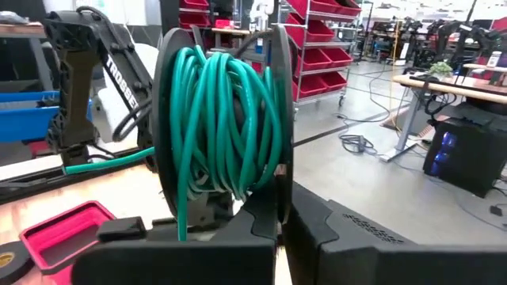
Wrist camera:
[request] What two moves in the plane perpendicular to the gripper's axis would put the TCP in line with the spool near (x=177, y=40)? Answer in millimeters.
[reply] Left: 40mm, up: 58mm
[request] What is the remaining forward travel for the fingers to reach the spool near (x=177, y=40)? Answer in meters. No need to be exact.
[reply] 0.01m
